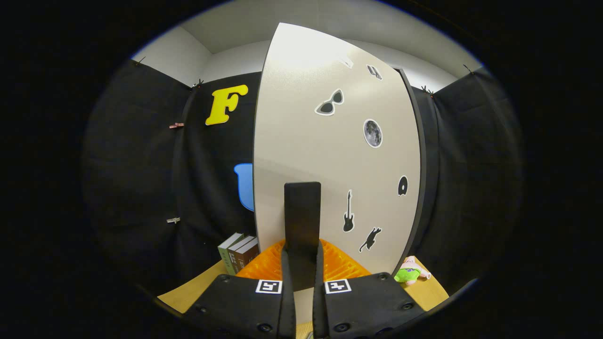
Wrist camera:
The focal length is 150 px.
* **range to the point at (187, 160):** 77.4 cm
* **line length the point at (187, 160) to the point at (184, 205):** 33.9 cm
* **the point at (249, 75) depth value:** 74.6 cm
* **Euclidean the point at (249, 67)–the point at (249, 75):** 16.6 cm
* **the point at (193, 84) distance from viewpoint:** 79.6 cm
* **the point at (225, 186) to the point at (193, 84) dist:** 106.6 cm
